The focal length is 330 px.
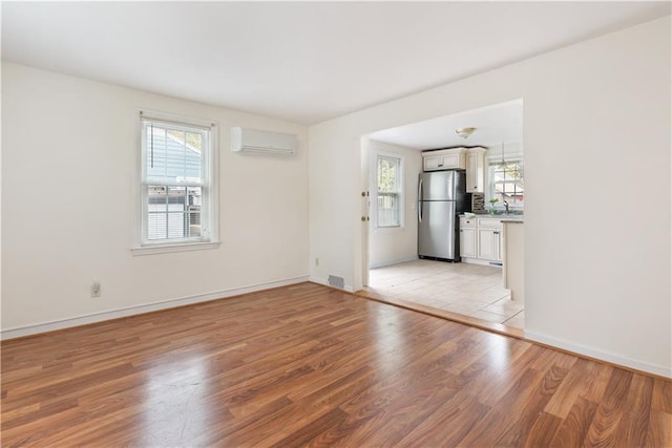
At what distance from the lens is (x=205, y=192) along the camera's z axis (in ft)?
12.8

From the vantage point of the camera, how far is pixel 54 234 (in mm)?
2938

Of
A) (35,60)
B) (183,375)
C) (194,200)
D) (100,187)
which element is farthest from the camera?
(194,200)

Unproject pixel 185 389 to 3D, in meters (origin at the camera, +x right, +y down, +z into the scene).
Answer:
(-0.91, 1.00, 1.98)

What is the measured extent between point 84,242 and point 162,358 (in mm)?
1522

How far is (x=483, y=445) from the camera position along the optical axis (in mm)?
1504

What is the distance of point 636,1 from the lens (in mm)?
1914

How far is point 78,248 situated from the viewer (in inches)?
120

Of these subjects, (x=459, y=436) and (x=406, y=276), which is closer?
(x=459, y=436)

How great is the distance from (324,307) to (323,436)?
206cm

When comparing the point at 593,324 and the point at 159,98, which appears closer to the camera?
the point at 593,324

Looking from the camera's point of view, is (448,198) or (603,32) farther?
(448,198)

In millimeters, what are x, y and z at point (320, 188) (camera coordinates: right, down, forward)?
(-218, -511, 4703)

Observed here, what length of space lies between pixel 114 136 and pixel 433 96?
10.4 ft

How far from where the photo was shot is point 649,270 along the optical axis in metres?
2.15

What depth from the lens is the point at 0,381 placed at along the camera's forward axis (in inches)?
82.1

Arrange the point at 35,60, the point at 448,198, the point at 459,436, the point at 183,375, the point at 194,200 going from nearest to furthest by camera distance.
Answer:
the point at 459,436 → the point at 183,375 → the point at 35,60 → the point at 194,200 → the point at 448,198

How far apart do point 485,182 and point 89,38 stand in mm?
6377

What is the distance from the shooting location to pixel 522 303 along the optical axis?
12.0 feet

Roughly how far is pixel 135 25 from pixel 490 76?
276 centimetres

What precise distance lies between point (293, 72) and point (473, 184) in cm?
473

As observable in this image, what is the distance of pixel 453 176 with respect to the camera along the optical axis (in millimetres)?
6285

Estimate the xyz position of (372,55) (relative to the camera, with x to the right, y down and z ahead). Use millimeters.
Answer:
(284, -1324, 2574)
